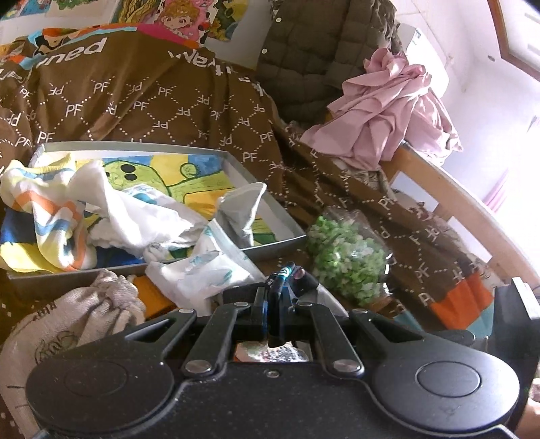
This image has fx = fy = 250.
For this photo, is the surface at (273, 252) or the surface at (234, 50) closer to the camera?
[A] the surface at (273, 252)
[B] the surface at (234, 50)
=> A
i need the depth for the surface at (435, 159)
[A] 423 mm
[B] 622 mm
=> B
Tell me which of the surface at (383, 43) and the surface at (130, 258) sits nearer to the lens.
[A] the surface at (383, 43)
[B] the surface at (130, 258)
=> B
